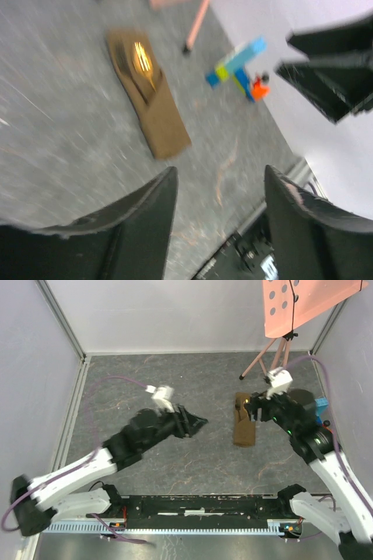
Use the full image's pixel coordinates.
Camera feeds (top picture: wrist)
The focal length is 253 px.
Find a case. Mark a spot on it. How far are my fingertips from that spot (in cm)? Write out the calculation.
Where the fingertips would meet: pixel (219, 172), depth ≈ 14.9 cm
Case: pixel (157, 111), depth ≈ 44.1 cm
Forward = object depth − fingertip depth = 44.1 − 14.9 = 29.2 cm
Right of the fingertips ≈ -11.3 cm
Down from the fingertips ≈ -7.0 cm
Distance = √(forward² + right² + down²) = √(29.2² + (-11.3)² + (-7.0)²) = 32.1 cm
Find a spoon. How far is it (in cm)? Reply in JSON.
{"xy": [142, 57], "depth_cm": 45.9}
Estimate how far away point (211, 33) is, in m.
0.688
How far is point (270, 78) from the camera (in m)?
0.748
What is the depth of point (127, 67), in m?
0.440
